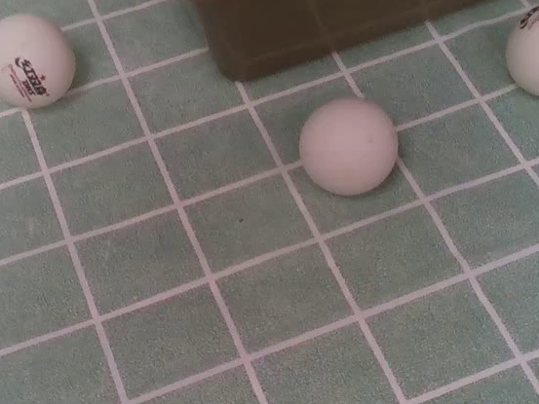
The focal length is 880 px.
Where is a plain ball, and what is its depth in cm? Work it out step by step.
Location: (348, 143)
Endpoints: (299, 146), (397, 146)
Size in the image = 397 - 299 = 98 px
Real size: about 3.9 cm
Distance from the camera = focal length * real size / size in the image = 880 * 3.9 / 98 = 35.0 cm
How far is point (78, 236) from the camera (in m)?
0.366
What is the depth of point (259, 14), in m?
0.352
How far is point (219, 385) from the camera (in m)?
0.330
